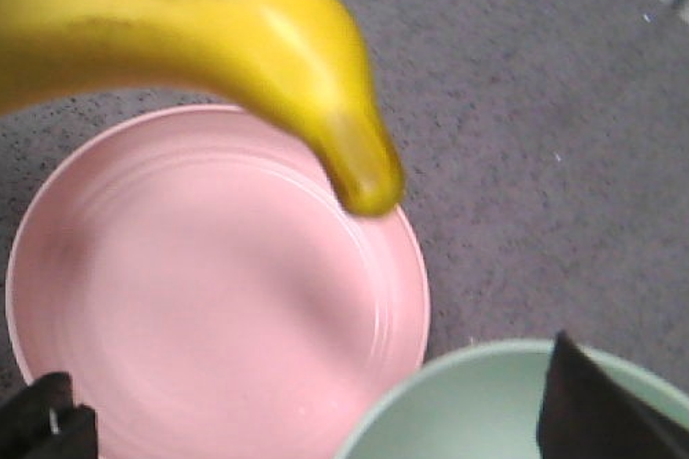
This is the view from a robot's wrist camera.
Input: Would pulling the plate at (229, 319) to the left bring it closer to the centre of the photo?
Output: no
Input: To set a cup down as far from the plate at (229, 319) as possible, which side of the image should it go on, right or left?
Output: right
